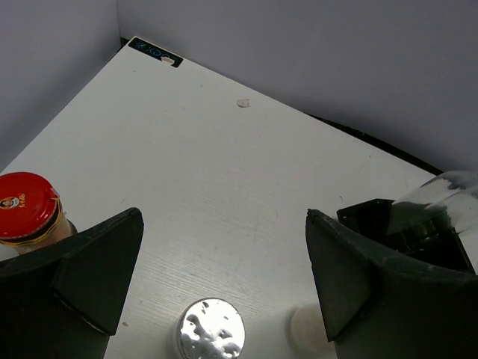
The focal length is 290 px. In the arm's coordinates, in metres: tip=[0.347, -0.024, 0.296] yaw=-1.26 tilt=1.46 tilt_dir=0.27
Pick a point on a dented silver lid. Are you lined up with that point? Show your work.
Dented silver lid: at (210, 329)
Going straight down, the gripper lands at: (165, 308)
Offset right in the image ≈ 0.028 m
Offset up in the image ≈ -0.038 m
Image right, in the arm's axes = (cos(yaw), sin(yaw)) = (cos(-1.26), sin(-1.26)) = (0.306, -0.952)
Image up, in the arm's axes = (-sin(yaw), cos(yaw)) = (0.952, 0.306)
Move = offset right * image right + offset up * image up = 0.028 * (0.306, -0.952) + (-0.038) * (0.952, 0.306) = (-0.028, -0.038) m
Goal = tip + move = (0.347, -0.024) + (-0.028, -0.038) = (0.319, -0.062) m
Length of the move = sqrt((-0.028)^2 + (-0.038)^2) = 0.047 m
Lined up (within 0.02 m)? 0.047 >= 0.02, so no
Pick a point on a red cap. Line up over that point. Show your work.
Red cap: at (28, 198)
Going straight down, the gripper lands at: (165, 308)
Offset right in the image ≈ -0.148 m
Offset up in the image ≈ 0.065 m
Image right, in the arm's axes = (cos(yaw), sin(yaw)) = (cos(-1.26), sin(-1.26)) = (0.306, -0.952)
Image up, in the arm's axes = (-sin(yaw), cos(yaw)) = (0.952, 0.306)
Move = offset right * image right + offset up * image up = -0.148 * (0.306, -0.952) + 0.065 * (0.952, 0.306) = (0.017, 0.161) m
Goal = tip + move = (0.347, -0.024) + (0.017, 0.161) = (0.364, 0.137) m
Length of the move = sqrt(0.017^2 + 0.161^2) = 0.162 m
Lined up before the move (within 0.02 m)? 0.162 >= 0.02, so no
